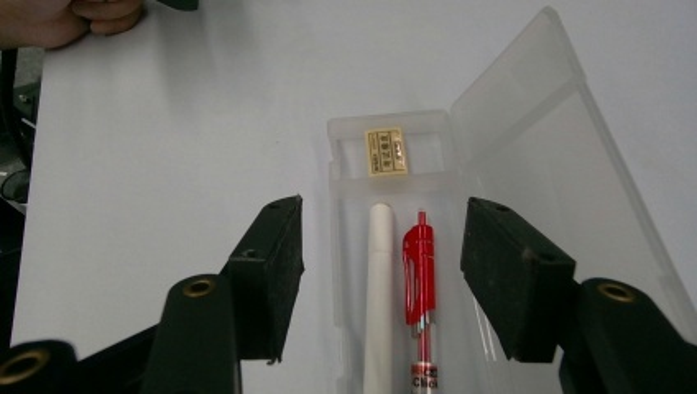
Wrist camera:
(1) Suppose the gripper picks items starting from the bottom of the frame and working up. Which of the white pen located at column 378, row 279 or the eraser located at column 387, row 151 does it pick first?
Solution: the white pen
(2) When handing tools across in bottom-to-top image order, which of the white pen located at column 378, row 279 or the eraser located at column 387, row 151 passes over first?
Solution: the white pen
